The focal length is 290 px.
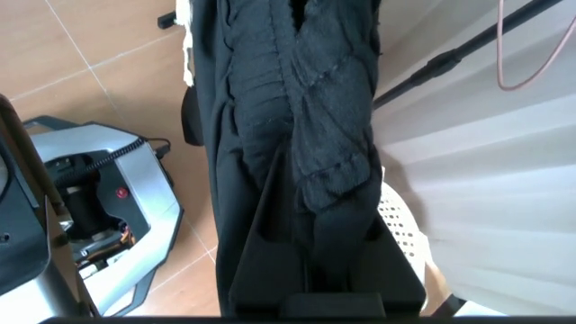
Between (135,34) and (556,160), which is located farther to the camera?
(135,34)

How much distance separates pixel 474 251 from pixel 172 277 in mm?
1130

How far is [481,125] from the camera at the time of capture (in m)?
0.80

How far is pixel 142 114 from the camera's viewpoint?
1073mm

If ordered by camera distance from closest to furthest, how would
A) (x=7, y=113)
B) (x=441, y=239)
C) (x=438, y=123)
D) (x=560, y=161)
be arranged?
(x=7, y=113), (x=560, y=161), (x=438, y=123), (x=441, y=239)

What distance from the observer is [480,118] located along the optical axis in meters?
0.80

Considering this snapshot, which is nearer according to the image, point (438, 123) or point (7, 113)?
point (7, 113)

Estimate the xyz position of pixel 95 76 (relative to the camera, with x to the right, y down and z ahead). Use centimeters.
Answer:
(-69.5, -31.7, 103.5)

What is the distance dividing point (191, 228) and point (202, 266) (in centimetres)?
15.0

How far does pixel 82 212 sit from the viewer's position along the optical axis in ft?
2.60

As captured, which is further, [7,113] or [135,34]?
[135,34]

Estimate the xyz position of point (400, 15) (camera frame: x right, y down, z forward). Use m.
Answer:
(0.334, -0.438, 0.846)

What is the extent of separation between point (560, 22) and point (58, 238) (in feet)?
2.82

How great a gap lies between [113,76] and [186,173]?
0.45 metres

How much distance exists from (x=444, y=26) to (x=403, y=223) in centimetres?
64.9

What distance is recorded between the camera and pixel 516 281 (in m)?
0.99

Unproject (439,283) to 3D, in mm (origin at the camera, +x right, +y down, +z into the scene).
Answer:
(730, 571, 1385)

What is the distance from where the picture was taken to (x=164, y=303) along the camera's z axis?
103.0cm

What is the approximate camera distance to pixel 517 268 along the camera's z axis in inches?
37.48

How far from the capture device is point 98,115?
1022 millimetres

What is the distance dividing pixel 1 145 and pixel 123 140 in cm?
62.2

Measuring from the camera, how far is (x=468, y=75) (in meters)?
0.76

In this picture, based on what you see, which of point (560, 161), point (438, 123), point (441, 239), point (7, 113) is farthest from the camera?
point (441, 239)
